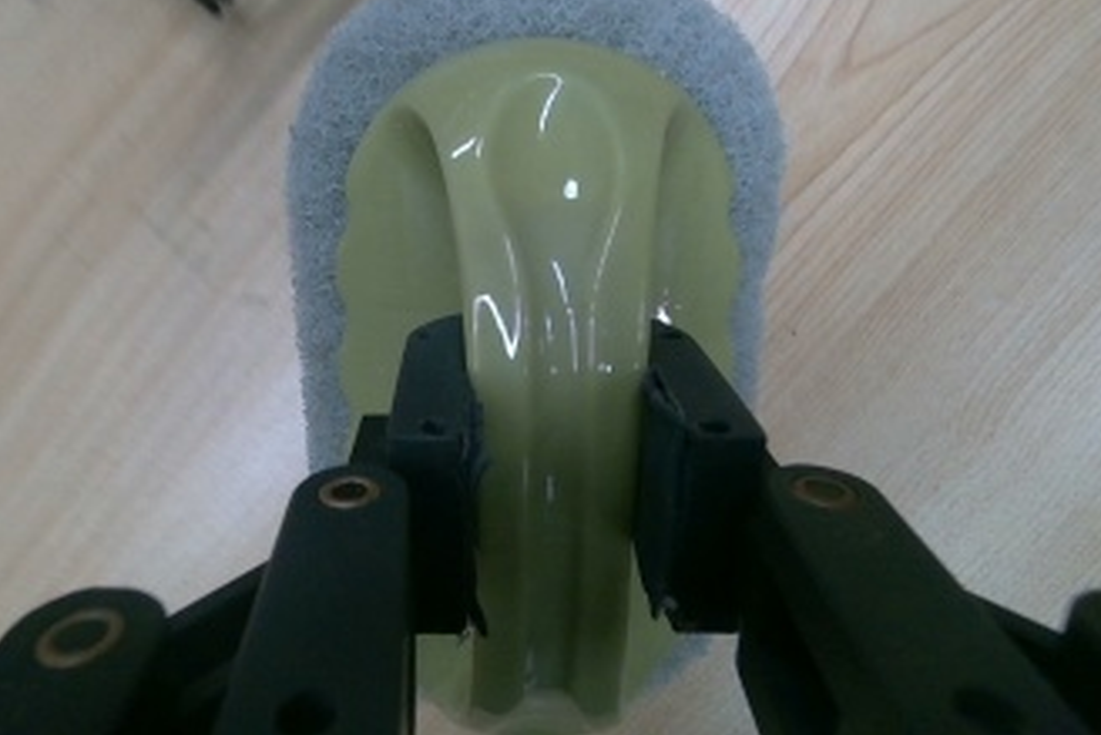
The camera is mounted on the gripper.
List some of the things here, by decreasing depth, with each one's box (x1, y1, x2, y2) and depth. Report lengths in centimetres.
1. black plastic part: [634, 322, 769, 631], 9.2 cm
2. black plastic part: [383, 315, 487, 634], 9.1 cm
3. black plastic part: [752, 467, 1088, 735], 6.4 cm

